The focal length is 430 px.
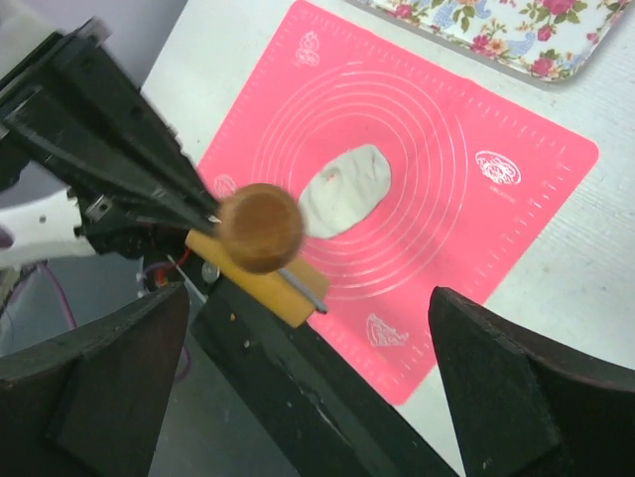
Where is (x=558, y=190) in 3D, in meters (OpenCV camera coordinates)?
(0.210, -0.042, 0.374)

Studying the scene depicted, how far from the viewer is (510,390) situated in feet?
0.286

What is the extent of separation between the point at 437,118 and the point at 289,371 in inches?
12.45

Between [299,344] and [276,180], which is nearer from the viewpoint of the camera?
[299,344]

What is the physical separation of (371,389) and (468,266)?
15.8 centimetres

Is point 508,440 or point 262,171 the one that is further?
point 262,171

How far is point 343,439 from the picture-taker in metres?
0.447

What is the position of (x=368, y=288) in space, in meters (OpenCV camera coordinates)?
(0.054, 0.053, 0.454)

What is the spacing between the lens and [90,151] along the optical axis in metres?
0.223

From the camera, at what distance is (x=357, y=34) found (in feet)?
1.614

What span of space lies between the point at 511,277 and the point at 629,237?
0.095m

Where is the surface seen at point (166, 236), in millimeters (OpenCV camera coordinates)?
(-191, -3, 544)

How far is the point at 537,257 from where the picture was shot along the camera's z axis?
14.82 inches

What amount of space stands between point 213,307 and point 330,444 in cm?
22.0

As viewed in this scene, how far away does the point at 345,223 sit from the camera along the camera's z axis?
47.1cm

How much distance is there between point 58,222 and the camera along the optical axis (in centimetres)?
45.3

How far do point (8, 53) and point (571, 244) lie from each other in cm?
40.9

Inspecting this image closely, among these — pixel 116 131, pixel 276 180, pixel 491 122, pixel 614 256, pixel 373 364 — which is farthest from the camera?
pixel 276 180

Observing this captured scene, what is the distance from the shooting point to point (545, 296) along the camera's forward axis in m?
0.370

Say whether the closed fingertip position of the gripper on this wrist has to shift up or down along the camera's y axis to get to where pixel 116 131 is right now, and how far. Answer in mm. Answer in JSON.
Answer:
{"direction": "up", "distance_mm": 76}

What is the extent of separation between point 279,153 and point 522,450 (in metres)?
0.481

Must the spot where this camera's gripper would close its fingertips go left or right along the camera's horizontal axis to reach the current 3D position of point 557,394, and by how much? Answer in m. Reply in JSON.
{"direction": "right", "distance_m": 0.043}

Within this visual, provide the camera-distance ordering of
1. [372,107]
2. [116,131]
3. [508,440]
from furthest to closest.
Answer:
[372,107], [116,131], [508,440]

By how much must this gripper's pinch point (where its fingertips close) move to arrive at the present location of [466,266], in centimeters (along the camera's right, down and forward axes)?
(14.4, 0.9, 25.6)

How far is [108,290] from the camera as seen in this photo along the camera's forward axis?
2.182 ft

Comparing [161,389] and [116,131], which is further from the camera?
[116,131]

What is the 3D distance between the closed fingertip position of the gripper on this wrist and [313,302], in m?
0.126
